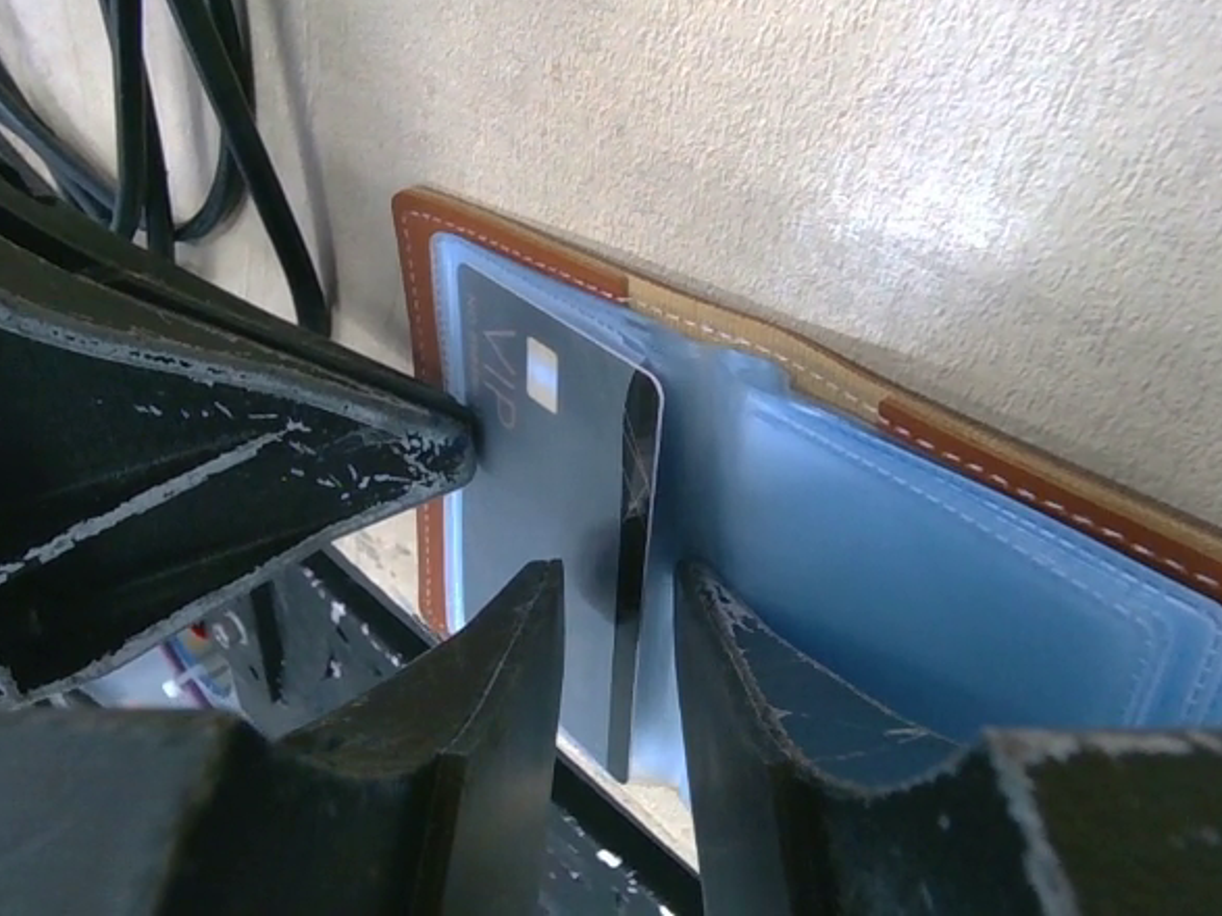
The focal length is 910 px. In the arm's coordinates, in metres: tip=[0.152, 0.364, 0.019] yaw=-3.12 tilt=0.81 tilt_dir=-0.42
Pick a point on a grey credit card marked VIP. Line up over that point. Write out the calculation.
Grey credit card marked VIP: pixel (565, 404)
Going straight down, the gripper lands at: (631, 579)
Gap right in the picture ≈ -0.016 m
Gap up in the picture ≈ 0.026 m
Picture right, in the arm's axes = (cos(yaw), sin(yaw)) = (cos(-3.12), sin(-3.12)) = (-1.000, -0.022)
Picture up, in the arm's axes = (-sin(yaw), cos(yaw)) = (0.022, -1.000)
Move = gap right * picture right + gap up * picture up = -0.016 * (-1.000, -0.022) + 0.026 * (0.022, -1.000) = (0.017, -0.026) m
New position = tip + move = (0.152, 0.364) + (0.017, -0.026) = (0.169, 0.338) m
Length of the move = sqrt(0.017^2 + (-0.026)^2) = 0.031 m
Lined up before the move (within 0.02 m)? 0.031 >= 0.02, so no
